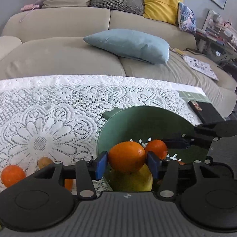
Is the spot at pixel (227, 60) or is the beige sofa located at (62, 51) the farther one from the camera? The spot at pixel (227, 60), I'd say.
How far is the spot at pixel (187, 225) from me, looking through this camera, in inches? It's about 1.4 inches away.
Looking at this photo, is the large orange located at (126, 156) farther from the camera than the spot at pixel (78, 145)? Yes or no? No
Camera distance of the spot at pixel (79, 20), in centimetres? It's about 85.5 centimetres away.
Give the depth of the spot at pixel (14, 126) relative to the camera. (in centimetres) 24.8 centimetres or so.
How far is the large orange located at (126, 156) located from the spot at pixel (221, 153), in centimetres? My estimate is 10.8 centimetres.
